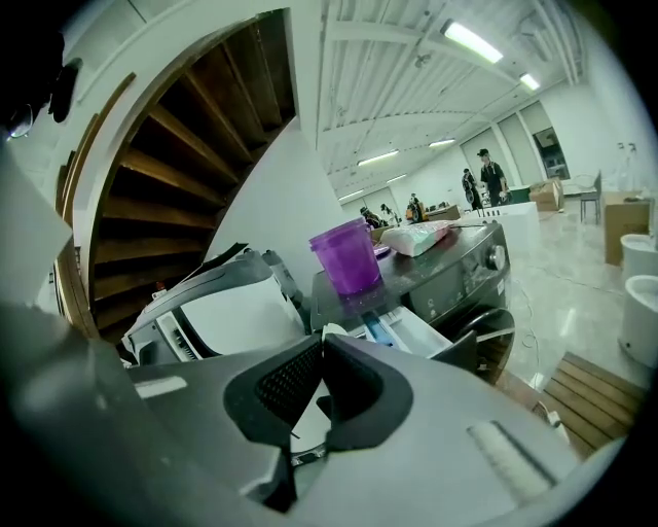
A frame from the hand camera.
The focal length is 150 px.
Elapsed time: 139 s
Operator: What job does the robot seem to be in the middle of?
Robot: Probably loading detergent into a washing machine
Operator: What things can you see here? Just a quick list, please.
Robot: gripper, purple cup, washing machine, open drawer, pale bag, wooden stairs, people, boxes, chair
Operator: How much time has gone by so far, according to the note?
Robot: 139 seconds
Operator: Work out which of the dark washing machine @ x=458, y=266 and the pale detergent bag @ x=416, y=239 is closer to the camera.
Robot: dark washing machine
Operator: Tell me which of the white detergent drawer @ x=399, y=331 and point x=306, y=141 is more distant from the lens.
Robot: point x=306, y=141
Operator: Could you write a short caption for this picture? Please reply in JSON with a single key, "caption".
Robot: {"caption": "A gripper's view of a dark washing machine in a bright white room with a curved wooden staircase"}
